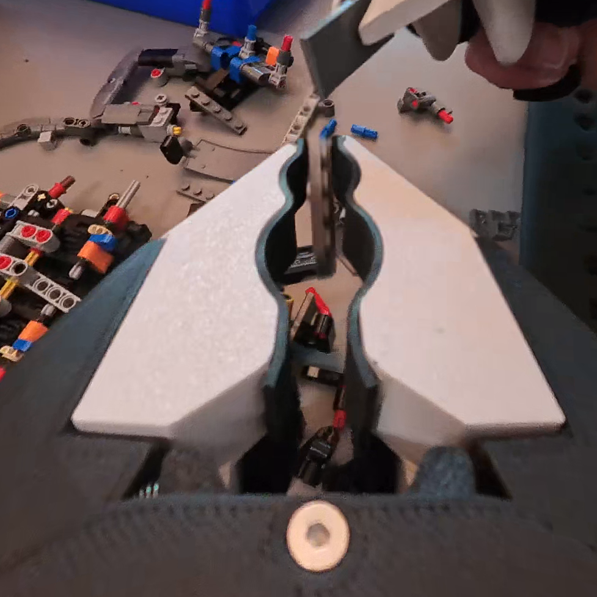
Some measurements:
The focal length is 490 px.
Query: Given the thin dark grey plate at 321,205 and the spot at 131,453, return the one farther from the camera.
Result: The thin dark grey plate at 321,205 is further.
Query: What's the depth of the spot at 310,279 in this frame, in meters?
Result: Roughly 0.238 m.
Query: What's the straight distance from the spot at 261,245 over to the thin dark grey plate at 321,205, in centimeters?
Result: Somewhere around 4.1 cm.
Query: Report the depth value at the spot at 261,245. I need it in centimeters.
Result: Depth: 9.3 cm.
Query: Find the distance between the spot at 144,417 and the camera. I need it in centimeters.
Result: Looks like 7.0 cm.
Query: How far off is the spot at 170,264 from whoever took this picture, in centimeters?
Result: 9.1 cm from the camera.
